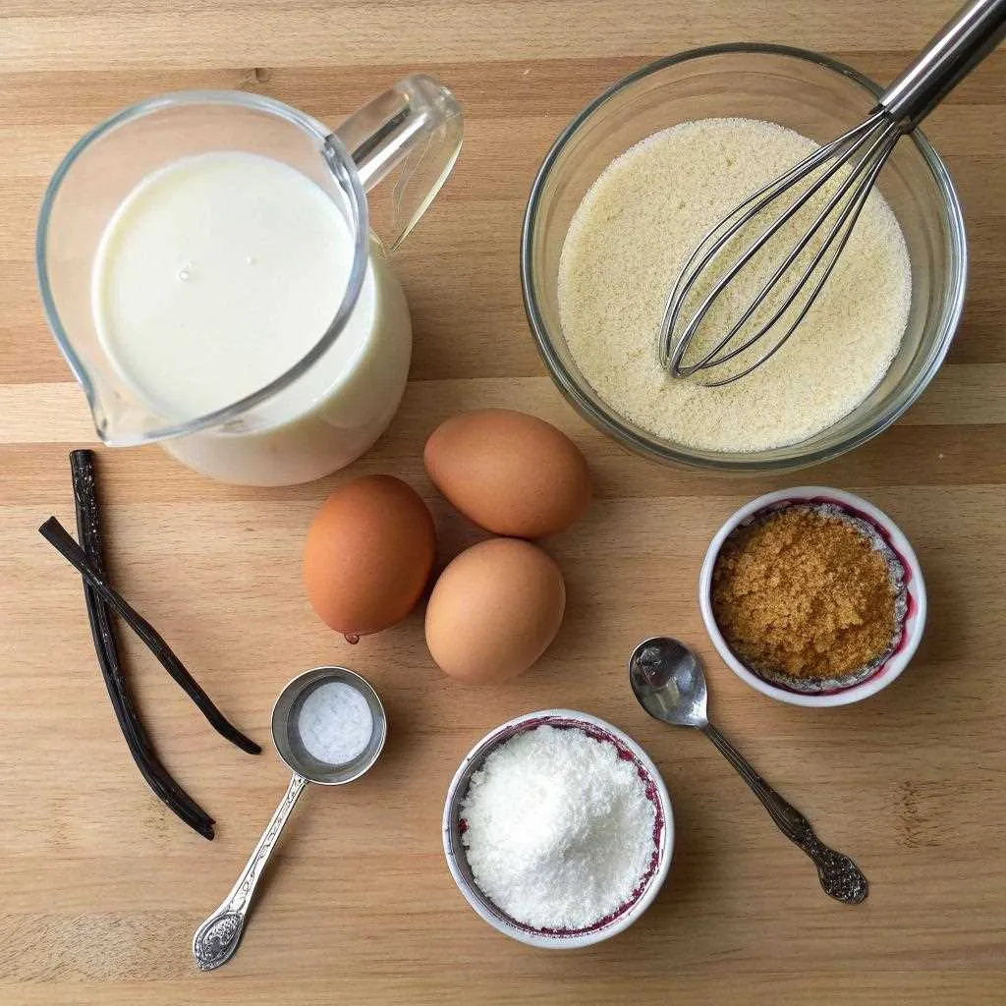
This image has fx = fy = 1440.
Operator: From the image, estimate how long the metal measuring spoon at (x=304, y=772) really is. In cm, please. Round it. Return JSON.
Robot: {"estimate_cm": 11}
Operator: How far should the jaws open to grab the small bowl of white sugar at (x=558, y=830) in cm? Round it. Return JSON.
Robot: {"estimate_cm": 7}
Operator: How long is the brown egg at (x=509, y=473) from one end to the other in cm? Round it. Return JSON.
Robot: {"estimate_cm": 5}
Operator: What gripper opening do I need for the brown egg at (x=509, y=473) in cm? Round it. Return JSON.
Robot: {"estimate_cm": 4}
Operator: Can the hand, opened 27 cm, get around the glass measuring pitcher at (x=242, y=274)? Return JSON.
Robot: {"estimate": true}
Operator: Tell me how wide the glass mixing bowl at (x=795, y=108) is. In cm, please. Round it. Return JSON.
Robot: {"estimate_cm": 14}
